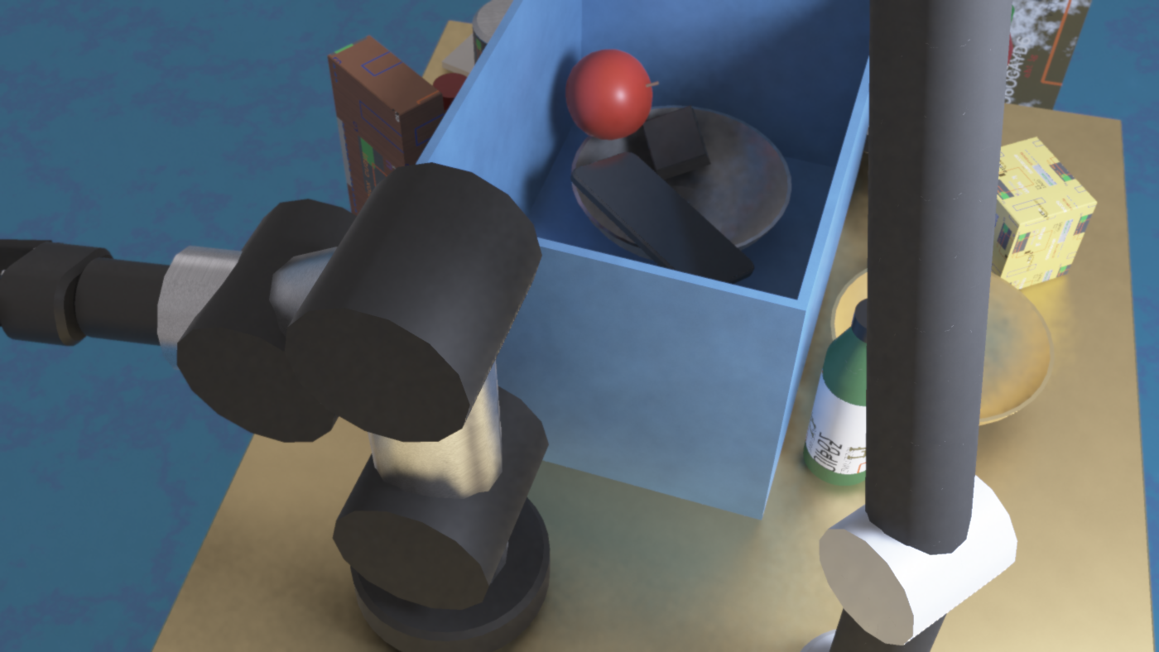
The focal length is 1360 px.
[INFO] the cube at [675, 142] distance from viewpoint: 1.113 m.
[INFO] the box at [1036, 215] distance from viewpoint: 1.035 m.
[INFO] the point at [802, 391] distance from viewpoint: 1.024 m.
[INFO] the point at [580, 143] distance from viewpoint: 1.200 m.
[INFO] the phone at [660, 219] distance from viewpoint: 1.034 m.
[INFO] the point at [759, 53] distance from viewpoint: 1.122 m.
[INFO] more distant: the point at [676, 369] or the point at [726, 89]: The point at [726, 89].
